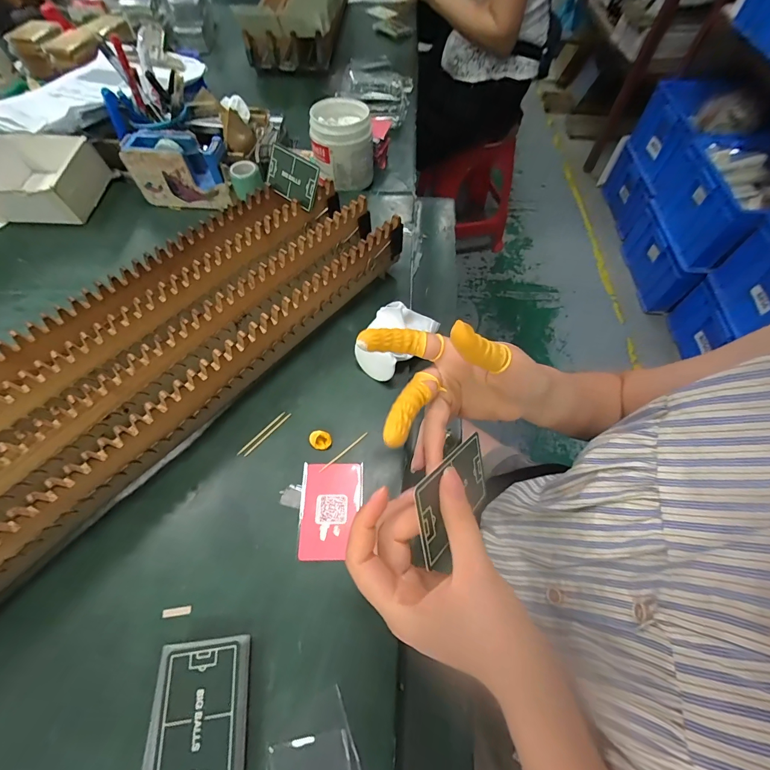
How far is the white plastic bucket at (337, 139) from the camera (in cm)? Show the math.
Edge pixels: (338, 97), (344, 191)
True size ≈ 15.0 cm
Size in pixels = sqrt((344 - 338)^2 + (191 - 97)^2) = 94 px
Focal length ≈ 360 px
Depth = focal length * true size / size in pixels = 360 * 15.0 / 94 = 57.4 cm
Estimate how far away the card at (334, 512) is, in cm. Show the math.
Edge pixels: (333, 463), (329, 561)
True size ≈ 9.2 cm
Size in pixels = sqrt((333 - 329)^2 + (561 - 463)^2) = 98 px
Depth = focal length * true size / size in pixels = 360 * 9.2 / 98 = 33.8 cm
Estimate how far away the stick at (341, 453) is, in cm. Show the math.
Edge pixels: (320, 471), (367, 433)
True size ≈ 6.2 cm
Size in pixels = sqrt((367 - 320)^2 + (471 - 433)^2) = 60 px
Depth = focal length * true size / size in pixels = 360 * 6.2 / 60 = 37.2 cm
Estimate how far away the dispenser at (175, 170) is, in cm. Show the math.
Edge pixels: (119, 154), (224, 154)
True size ≈ 15.3 cm
Size in pixels = 224 - 119 = 105 px
Depth = focal length * true size / size in pixels = 360 * 15.3 / 105 = 52.5 cm
